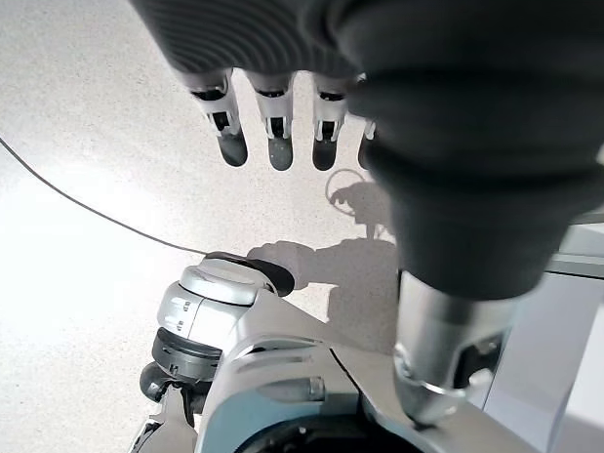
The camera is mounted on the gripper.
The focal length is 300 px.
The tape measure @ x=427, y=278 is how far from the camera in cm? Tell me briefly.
I can't see the tape measure here.
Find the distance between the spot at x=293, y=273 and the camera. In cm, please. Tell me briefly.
Relative to the camera, the spot at x=293, y=273 sits at a depth of 58.8 centimetres.
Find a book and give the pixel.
No book in view, so I can't say.
